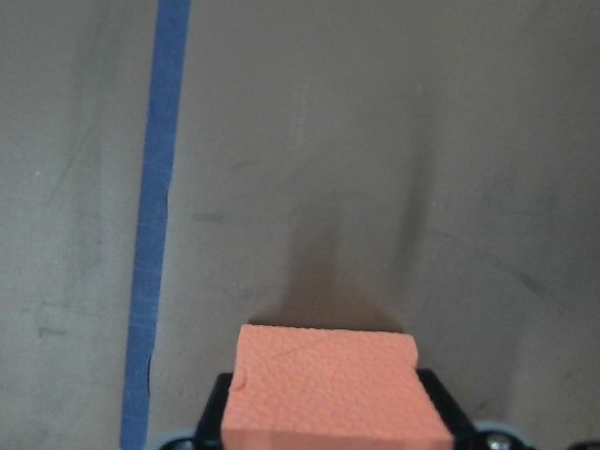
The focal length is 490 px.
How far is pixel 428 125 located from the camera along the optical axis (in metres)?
0.159

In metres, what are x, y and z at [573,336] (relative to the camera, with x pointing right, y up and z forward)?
(0.096, -0.039, 0.174)

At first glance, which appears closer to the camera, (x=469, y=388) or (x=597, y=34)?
(x=597, y=34)

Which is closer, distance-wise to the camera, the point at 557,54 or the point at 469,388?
the point at 557,54

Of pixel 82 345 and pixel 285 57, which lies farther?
pixel 82 345

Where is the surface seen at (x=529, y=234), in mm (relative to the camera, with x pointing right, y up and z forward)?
(77, -3, 166)

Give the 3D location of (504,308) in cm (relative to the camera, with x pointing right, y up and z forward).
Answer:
(7.1, -2.9, 17.2)

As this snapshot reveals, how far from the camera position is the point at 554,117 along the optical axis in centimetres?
15.7

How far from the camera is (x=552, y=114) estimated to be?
15.7cm

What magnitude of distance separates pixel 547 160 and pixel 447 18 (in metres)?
0.056

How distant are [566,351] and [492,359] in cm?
2.6

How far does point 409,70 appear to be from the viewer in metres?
0.155

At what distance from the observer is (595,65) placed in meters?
0.154

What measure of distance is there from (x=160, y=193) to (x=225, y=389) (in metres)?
0.069

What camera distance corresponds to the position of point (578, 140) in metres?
0.159

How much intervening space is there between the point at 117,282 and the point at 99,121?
5.6 cm

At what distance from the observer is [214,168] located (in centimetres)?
16.3

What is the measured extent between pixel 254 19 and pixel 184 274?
8.8cm

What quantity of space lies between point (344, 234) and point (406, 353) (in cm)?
4.4

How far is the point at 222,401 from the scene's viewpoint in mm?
127

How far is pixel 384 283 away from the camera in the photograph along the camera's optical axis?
17.0 centimetres
